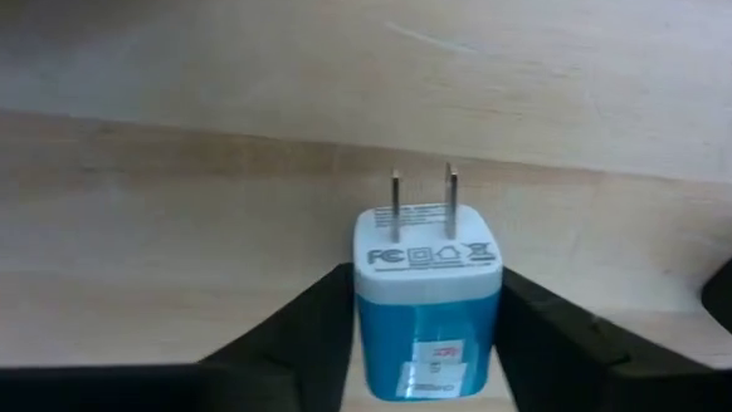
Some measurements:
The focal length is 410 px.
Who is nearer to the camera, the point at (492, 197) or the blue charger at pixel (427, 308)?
The blue charger at pixel (427, 308) is closer.

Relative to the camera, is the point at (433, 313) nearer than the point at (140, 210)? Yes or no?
yes

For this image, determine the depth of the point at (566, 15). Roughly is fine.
The depth is 89 mm.

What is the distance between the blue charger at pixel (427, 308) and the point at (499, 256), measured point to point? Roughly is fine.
Around 19 mm.

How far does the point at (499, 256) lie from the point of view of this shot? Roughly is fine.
Estimated at 87 mm.

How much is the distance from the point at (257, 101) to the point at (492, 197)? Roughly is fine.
They're about 65 mm apart.

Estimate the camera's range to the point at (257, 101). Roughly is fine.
Roughly 96 mm.

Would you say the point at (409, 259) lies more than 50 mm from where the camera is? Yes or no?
yes

